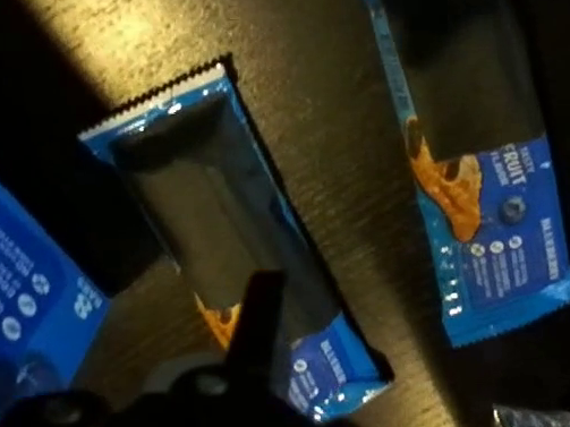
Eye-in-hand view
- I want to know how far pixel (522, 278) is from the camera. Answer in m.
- 0.276 m
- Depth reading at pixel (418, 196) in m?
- 0.270 m
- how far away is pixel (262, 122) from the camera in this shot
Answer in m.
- 0.268 m
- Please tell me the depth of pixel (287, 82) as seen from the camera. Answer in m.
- 0.260 m
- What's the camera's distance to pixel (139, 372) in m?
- 0.319 m
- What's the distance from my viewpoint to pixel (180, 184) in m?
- 0.269 m
